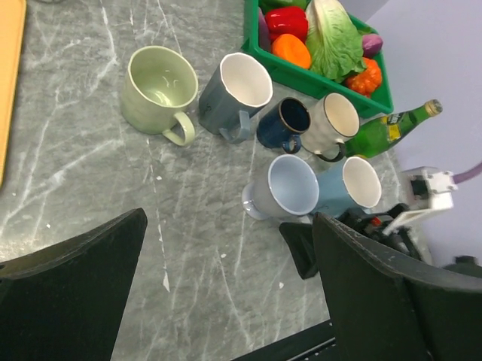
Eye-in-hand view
(1) Relative to the gripper's fingertips, what are the x, y and z of the white mug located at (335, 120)? Camera axes x right, y down, z forward; units cm.
Solution: (17.1, -12.5, 36.0)
